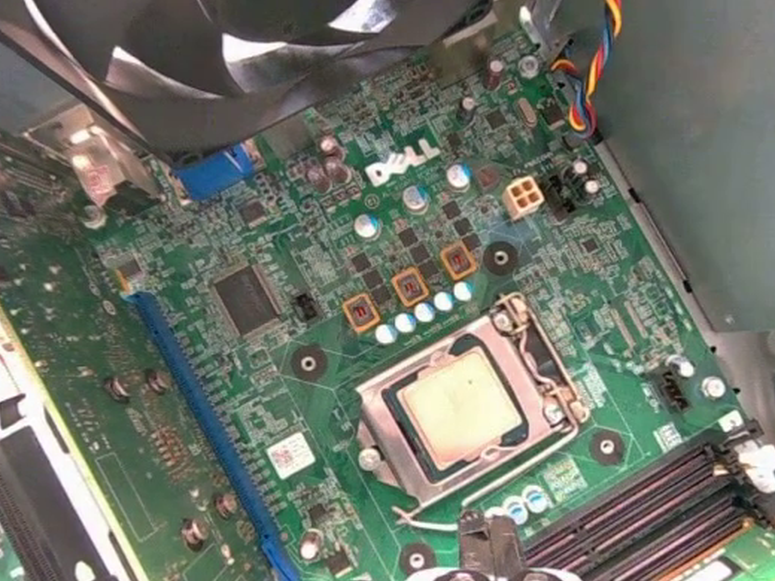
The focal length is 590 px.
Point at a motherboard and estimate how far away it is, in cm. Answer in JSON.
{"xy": [422, 321], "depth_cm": 19.8}
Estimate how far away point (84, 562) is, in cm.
12.4
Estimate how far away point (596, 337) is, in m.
0.21
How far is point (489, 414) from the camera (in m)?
0.20
